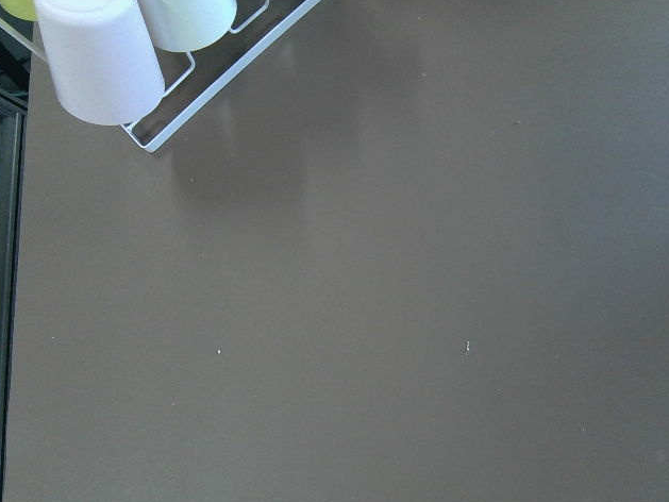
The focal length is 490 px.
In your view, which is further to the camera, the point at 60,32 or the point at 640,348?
the point at 640,348

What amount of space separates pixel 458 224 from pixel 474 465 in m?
0.193

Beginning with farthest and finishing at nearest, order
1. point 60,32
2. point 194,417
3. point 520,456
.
point 194,417
point 520,456
point 60,32

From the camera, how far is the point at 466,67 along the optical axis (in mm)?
426

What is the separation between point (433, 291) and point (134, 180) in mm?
280

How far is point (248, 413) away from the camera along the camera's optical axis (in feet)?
1.351

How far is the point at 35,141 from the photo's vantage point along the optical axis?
456mm

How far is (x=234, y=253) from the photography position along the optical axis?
42.7 cm

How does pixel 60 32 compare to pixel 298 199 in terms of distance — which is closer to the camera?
pixel 60 32

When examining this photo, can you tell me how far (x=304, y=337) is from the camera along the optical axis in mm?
414

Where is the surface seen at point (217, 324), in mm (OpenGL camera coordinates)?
(-100, -63, -422)

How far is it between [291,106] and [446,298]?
0.696ft

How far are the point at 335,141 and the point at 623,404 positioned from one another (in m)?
0.315

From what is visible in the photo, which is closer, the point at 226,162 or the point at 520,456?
the point at 520,456

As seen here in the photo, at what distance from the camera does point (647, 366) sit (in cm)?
38.7

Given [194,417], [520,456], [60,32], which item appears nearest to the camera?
[60,32]

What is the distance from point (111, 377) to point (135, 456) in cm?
7.1

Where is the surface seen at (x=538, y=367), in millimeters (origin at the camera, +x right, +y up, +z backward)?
(163, -93, -394)

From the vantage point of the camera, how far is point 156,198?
0.439 m

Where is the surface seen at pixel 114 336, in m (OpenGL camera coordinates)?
(-0.192, -0.075, -0.430)

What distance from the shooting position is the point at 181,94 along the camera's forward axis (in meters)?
0.446

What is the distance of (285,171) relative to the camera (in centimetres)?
43.1

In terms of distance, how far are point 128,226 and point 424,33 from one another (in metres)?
0.311
